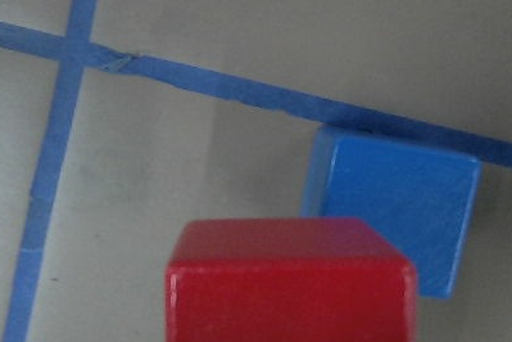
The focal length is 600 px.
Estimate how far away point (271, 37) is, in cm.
23.9
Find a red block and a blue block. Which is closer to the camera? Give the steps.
Red block: pixel (289, 313), depth ≈ 11.6 cm
Blue block: pixel (412, 190), depth ≈ 19.8 cm
Depths: 11.6 < 19.8
Closer to the camera: red block
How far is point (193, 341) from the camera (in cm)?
11.7
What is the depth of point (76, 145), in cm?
24.5
